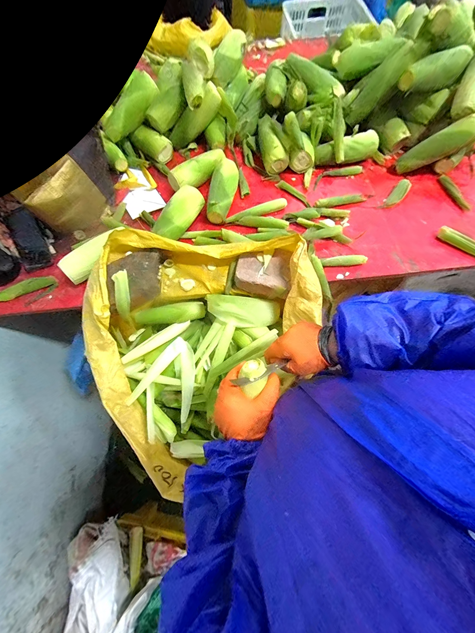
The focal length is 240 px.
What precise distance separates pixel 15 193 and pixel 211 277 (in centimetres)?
43.9

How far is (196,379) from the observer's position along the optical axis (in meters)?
0.56

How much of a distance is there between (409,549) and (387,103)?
967 millimetres

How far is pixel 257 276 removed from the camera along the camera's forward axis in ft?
1.84

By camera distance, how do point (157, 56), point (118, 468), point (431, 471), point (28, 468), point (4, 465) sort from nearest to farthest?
point (431, 471) < point (4, 465) < point (28, 468) < point (157, 56) < point (118, 468)

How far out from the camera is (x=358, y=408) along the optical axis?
215 mm

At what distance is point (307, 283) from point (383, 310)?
0.646 feet

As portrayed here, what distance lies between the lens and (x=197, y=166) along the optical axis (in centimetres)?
67.3

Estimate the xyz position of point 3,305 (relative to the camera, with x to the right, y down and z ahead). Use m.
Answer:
(-0.575, -0.026, 0.577)

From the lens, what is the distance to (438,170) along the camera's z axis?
0.72m

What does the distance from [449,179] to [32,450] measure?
1.49 m

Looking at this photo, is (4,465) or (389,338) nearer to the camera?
(389,338)

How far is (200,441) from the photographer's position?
563 millimetres

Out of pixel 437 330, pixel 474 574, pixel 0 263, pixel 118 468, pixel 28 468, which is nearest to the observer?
pixel 474 574

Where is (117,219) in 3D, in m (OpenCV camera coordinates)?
(-0.335, -0.269, 0.669)

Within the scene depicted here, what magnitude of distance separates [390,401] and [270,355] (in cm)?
22.5

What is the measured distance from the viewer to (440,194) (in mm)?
717

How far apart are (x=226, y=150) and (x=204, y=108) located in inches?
4.70

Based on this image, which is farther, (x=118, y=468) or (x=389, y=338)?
(x=118, y=468)

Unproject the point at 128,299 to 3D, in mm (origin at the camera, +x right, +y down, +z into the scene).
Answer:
(-248, -37, 544)

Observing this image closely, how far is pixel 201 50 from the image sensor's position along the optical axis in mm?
608

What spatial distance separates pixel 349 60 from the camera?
0.71 metres
